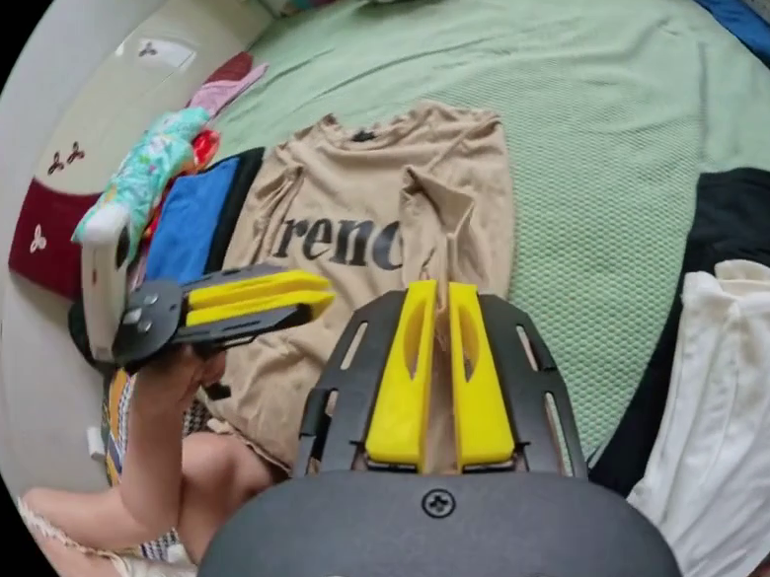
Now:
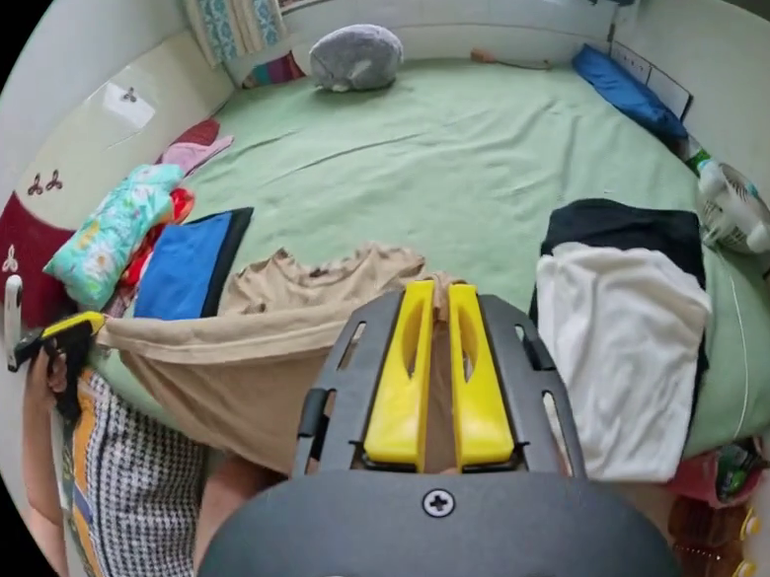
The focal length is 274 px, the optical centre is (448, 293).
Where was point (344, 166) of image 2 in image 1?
[379, 84]
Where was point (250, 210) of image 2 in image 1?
[261, 151]
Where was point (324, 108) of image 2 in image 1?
[367, 22]
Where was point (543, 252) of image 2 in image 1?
[694, 257]
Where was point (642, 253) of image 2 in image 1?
out of view
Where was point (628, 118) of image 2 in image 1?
[761, 62]
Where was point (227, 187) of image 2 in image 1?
[250, 124]
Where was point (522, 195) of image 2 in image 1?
[646, 136]
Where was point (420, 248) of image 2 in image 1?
[476, 210]
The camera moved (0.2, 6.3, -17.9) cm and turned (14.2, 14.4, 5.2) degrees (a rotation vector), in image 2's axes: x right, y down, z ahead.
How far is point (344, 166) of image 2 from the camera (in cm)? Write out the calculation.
In image 1: (379, 84)
Lens distortion: too large to triangulate
Estimated depth ≈ 59.5 cm
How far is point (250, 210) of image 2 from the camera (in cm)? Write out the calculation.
In image 1: (261, 151)
Lens distortion: too large to triangulate
Estimated depth ≈ 51.1 cm
